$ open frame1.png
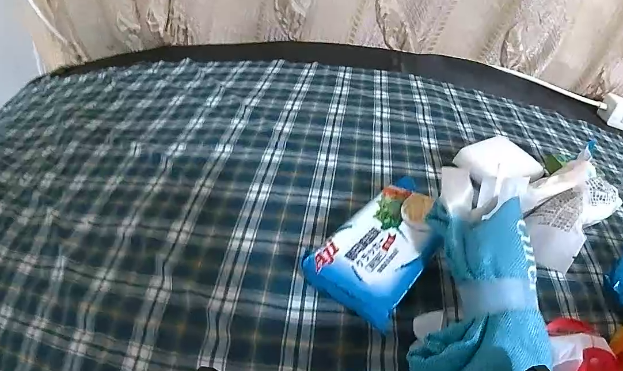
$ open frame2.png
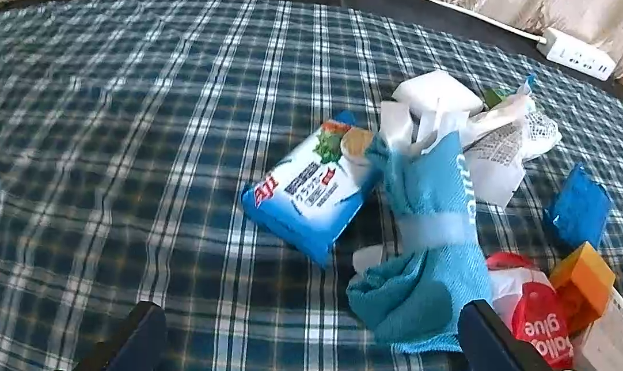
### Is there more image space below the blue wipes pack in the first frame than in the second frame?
No.

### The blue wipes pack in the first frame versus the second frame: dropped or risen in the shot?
Dropped.

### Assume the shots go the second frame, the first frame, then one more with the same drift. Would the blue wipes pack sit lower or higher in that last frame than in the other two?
Lower.

